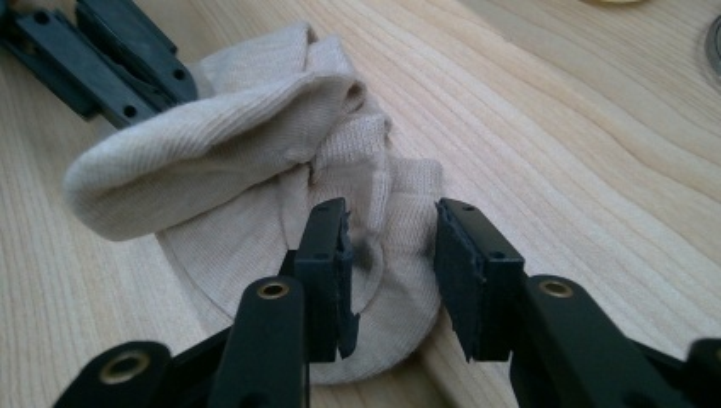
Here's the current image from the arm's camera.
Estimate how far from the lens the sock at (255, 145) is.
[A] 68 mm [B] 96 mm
[B] 96 mm
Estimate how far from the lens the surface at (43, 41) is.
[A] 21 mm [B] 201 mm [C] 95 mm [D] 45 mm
[C] 95 mm
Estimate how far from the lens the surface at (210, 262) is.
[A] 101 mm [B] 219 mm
[A] 101 mm
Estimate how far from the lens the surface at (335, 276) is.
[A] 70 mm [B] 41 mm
[A] 70 mm
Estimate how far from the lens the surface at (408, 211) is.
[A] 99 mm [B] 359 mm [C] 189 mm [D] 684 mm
[A] 99 mm
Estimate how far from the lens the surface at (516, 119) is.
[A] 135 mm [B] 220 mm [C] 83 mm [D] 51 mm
[A] 135 mm
